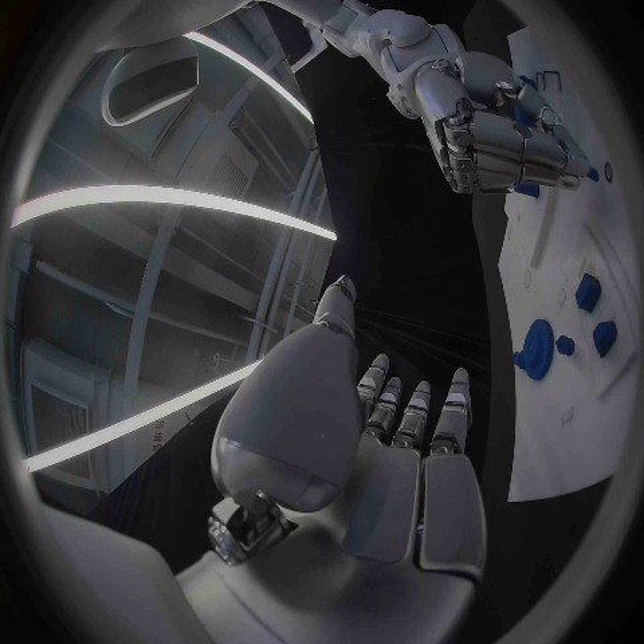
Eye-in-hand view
- Tell me the distance from the viewpoint to the surface at (333, 152).
- It's about 4.5ft away.
